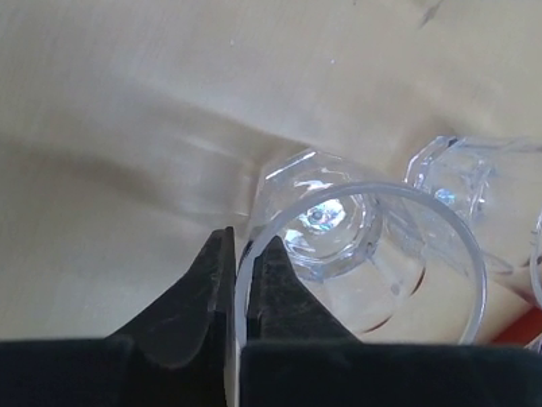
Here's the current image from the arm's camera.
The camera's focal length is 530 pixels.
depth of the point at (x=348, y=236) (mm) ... 209
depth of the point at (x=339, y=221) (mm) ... 205
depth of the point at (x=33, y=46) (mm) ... 148
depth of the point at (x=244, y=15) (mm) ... 175
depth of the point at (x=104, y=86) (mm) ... 160
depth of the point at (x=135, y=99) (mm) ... 165
